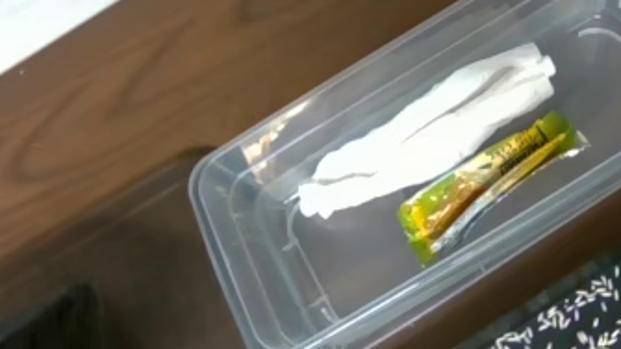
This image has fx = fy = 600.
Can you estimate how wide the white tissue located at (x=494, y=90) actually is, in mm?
around 51 millimeters
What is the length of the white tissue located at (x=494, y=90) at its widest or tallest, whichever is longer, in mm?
around 198 millimeters
